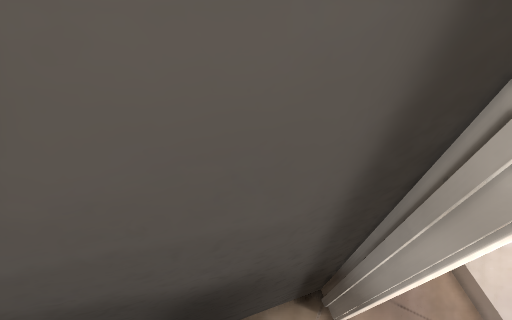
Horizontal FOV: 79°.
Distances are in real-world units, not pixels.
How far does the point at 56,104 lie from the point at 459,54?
0.27 metres

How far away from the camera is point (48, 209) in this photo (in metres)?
0.22

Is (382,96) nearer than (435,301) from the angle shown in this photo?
Yes

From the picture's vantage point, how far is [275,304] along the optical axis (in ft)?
3.40

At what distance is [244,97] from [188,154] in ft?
0.20

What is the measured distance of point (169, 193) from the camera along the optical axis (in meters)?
0.26

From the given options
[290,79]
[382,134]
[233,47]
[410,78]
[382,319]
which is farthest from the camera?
[382,319]

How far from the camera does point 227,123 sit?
20.8cm

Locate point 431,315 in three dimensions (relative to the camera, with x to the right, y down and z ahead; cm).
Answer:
(60.5, 53.6, 106.7)

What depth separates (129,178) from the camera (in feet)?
0.72

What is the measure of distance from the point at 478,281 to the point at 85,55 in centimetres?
129.8

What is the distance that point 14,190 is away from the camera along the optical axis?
0.19 metres

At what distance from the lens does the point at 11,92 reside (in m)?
0.14

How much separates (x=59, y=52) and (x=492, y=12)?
0.26 metres

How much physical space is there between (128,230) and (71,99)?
162mm

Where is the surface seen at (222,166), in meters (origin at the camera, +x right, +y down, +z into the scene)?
(-0.027, 0.005, 0.248)

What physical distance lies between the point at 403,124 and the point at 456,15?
11.3cm

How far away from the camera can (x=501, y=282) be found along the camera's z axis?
0.95 metres

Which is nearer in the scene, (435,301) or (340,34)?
(340,34)

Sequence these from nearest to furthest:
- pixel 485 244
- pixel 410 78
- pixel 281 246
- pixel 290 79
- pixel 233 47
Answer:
pixel 233 47
pixel 290 79
pixel 410 78
pixel 485 244
pixel 281 246

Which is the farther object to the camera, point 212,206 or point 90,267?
point 90,267

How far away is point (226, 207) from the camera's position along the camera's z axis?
0.31m

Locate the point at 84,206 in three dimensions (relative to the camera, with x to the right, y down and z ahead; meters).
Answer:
(-0.128, 0.035, 0.230)
